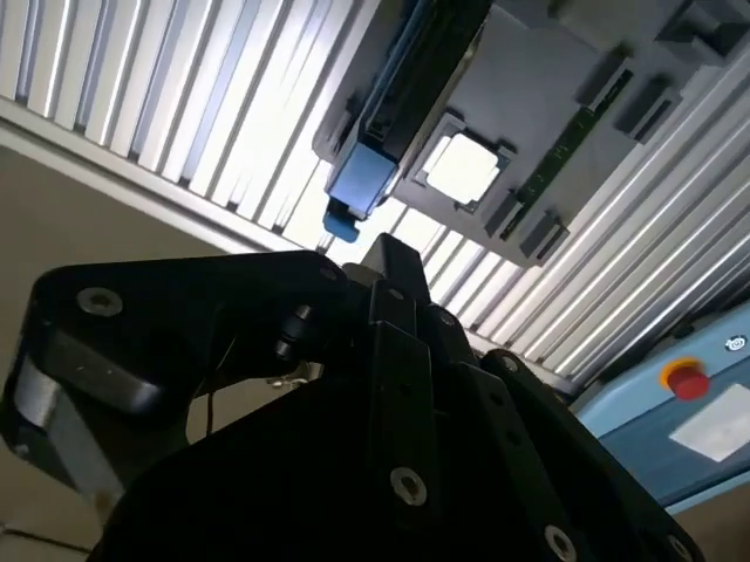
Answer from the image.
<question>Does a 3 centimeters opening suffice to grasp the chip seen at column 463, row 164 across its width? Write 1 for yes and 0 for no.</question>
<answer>0</answer>
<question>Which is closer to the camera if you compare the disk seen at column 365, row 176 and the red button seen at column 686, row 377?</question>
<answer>The disk</answer>
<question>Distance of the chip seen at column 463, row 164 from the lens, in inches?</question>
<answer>13 inches</answer>
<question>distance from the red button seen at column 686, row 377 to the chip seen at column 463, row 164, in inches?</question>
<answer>10 inches</answer>
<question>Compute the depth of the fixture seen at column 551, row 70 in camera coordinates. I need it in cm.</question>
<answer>31 centimeters</answer>
